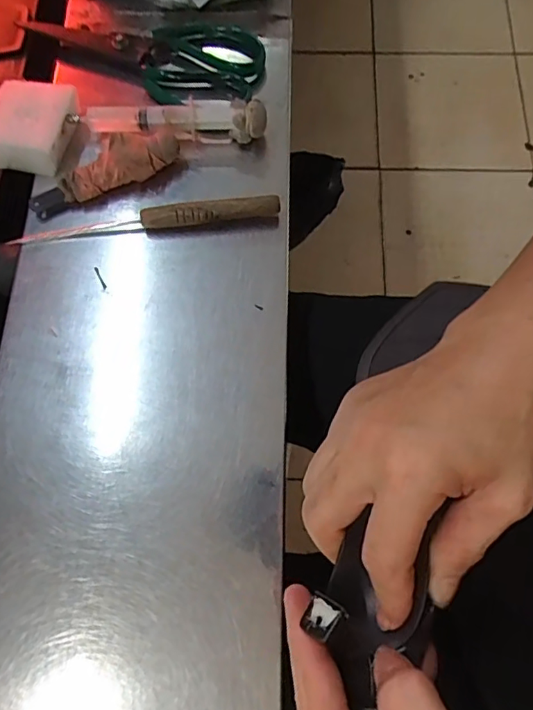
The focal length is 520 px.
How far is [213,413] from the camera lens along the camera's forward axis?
0.344m

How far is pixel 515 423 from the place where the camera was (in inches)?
8.25

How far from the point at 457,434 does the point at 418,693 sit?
0.100 meters

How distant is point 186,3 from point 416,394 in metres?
0.428

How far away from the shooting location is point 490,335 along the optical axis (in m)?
0.231

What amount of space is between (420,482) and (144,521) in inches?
7.46

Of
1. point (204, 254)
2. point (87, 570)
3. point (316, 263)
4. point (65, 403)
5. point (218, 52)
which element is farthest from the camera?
point (316, 263)

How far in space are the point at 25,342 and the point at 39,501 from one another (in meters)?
0.109

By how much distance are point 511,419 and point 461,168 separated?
4.568 ft

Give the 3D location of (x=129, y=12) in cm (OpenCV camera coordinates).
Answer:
(-12.5, -31.4, 47.9)

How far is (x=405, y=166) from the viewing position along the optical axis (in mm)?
1423

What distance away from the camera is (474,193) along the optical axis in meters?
1.396

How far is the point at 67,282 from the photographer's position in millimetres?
379

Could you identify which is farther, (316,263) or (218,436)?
(316,263)

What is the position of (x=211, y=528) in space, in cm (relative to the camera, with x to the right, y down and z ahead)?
(-3.4, 10.6, 31.9)

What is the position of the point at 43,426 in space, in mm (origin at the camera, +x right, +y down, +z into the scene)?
(-147, 47, 344)

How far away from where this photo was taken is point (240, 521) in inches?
12.61

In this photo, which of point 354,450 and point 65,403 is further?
point 65,403

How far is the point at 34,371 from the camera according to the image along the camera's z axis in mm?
356

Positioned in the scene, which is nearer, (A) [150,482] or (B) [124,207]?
(A) [150,482]

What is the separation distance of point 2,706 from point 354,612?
0.206 m

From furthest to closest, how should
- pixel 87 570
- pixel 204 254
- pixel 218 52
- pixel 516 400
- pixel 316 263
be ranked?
pixel 316 263
pixel 218 52
pixel 204 254
pixel 87 570
pixel 516 400

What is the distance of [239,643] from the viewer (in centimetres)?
30.0
